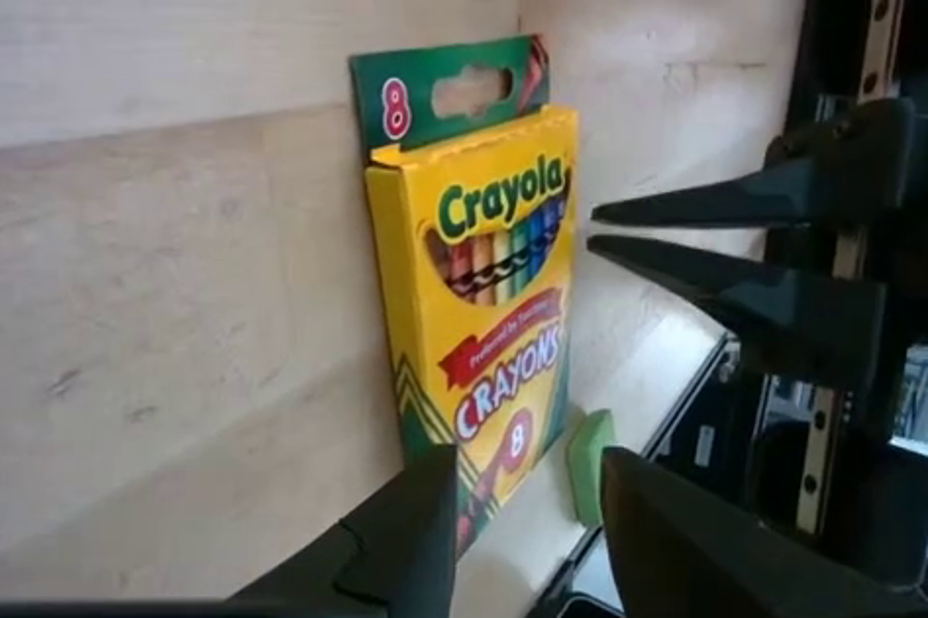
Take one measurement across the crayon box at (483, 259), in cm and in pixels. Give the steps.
Actual size ≈ 11.0 cm
Endpoints: (458, 46), (511, 494)
Size in pixels = √((511 − 458)² + (494 − 46)²) = 451 px
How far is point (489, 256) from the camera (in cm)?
13.5
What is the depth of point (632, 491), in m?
0.089
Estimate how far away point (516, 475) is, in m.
0.174
